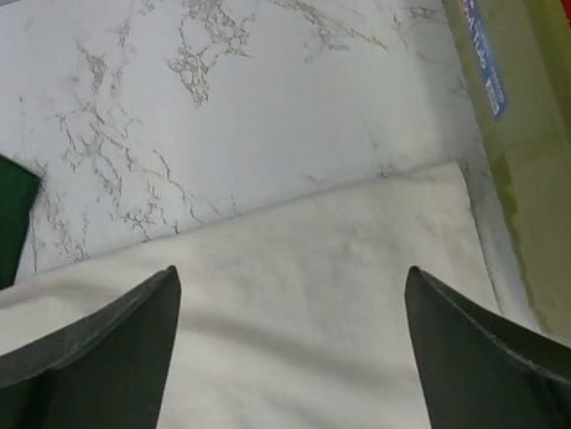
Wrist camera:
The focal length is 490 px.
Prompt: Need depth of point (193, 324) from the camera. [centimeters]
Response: Approx. 33.9 cm.

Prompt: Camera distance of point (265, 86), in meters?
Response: Approx. 0.360 m.

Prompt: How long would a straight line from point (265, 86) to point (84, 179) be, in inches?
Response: Approx. 6.2 in.

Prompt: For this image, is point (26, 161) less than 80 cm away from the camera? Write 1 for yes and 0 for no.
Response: 1

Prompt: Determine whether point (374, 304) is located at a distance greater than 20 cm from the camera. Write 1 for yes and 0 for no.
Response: 1

